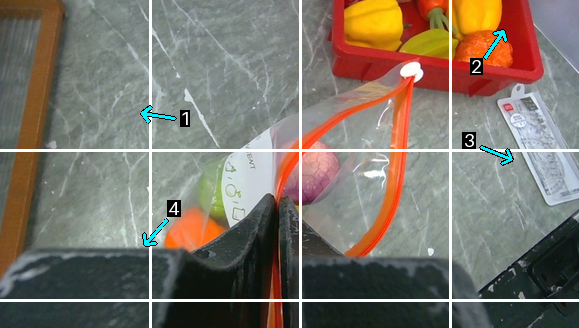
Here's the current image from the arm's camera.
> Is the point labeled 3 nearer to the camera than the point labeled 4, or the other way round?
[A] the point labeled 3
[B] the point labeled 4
[B]
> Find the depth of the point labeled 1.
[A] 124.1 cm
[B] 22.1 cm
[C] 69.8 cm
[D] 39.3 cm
[D]
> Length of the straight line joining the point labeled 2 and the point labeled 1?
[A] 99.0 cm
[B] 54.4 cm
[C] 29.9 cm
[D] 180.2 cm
[B]
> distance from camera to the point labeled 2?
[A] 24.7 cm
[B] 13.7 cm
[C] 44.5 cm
[C]
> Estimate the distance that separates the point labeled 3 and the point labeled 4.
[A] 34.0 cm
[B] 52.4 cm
[B]
